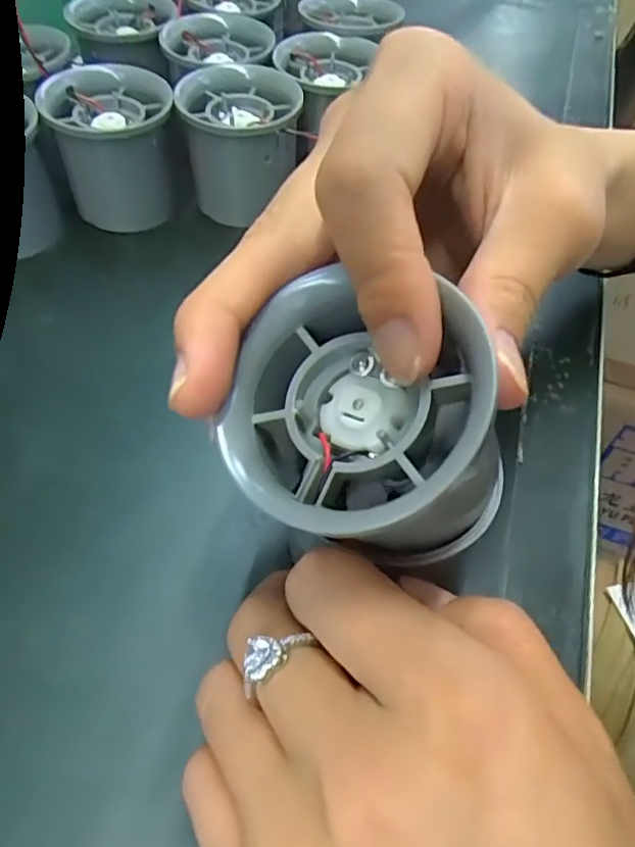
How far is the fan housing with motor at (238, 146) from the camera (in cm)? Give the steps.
Edges: (240, 64), (240, 228)
True size ~ 7.7 cm
Size in the image = 228 - 64 = 164 px
Focal length ~ 590 px
Depth = focal length * true size / size in the image = 590 * 7.7 / 164 = 27.7 cm
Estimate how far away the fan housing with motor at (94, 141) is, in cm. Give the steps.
Edges: (105, 63), (105, 231)
True size ~ 7.7 cm
Size in the image = 231 - 63 = 168 px
Depth = focal length * true size / size in the image = 590 * 7.7 / 168 = 27.0 cm
